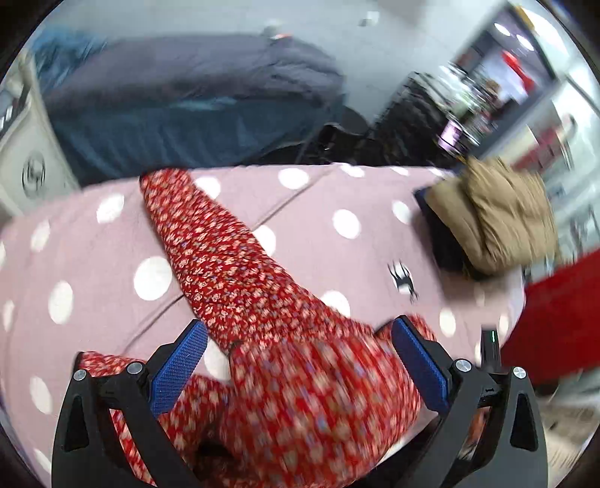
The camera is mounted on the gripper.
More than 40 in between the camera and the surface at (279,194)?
no
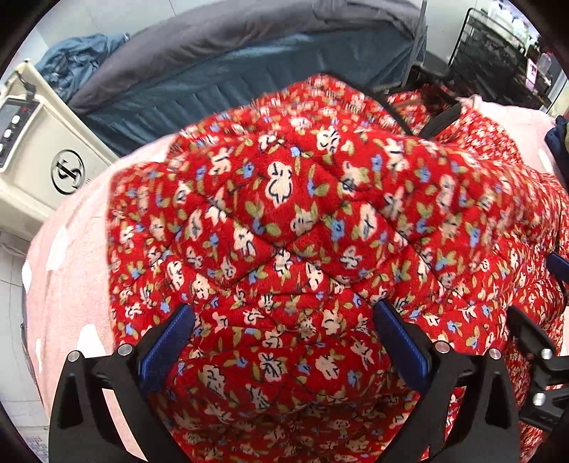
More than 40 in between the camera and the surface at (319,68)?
no
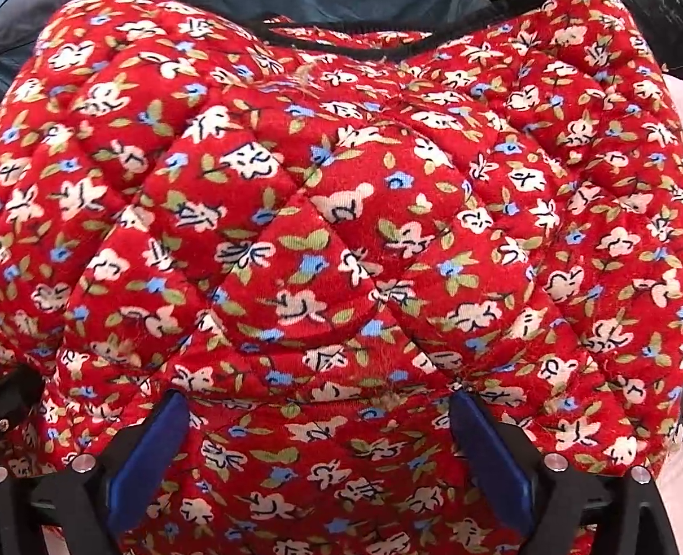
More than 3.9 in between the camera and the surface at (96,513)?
no
